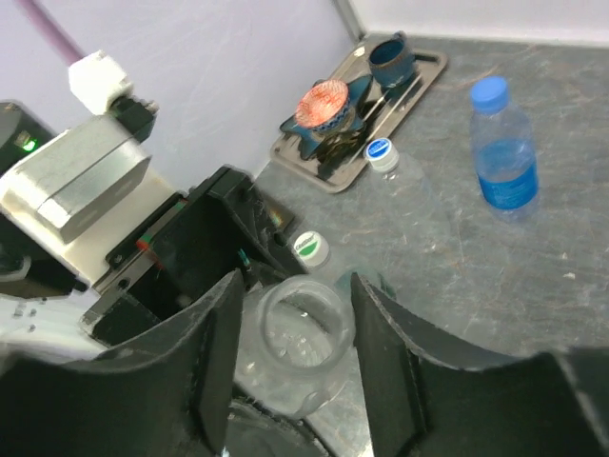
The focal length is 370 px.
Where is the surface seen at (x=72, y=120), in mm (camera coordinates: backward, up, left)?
(-637, 188, 397)

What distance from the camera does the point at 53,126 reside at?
0.62 metres

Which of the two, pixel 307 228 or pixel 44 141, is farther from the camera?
pixel 307 228

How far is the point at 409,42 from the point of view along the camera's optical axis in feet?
2.60

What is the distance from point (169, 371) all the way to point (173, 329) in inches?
1.03

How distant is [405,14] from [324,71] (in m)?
0.23

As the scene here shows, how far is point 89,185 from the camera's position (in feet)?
0.42

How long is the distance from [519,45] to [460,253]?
401mm

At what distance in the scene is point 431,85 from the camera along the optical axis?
69.5 centimetres

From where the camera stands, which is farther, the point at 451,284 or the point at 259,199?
the point at 451,284

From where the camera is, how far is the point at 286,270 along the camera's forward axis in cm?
20.4

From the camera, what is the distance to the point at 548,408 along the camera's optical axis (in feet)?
0.12

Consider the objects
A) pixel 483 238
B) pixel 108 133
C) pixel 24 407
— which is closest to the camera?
pixel 24 407

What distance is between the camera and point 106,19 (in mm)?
610

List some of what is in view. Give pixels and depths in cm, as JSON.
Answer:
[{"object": "green-and-white-capped bottle", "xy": [306, 246], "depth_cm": 36.6}, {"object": "blue-labelled bottle", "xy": [501, 153], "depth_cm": 39.4}]

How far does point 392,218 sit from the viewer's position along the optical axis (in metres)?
0.60

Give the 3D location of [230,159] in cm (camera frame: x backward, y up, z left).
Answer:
(-85.8, 16.1, 16.6)

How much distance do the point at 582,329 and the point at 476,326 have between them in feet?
0.36
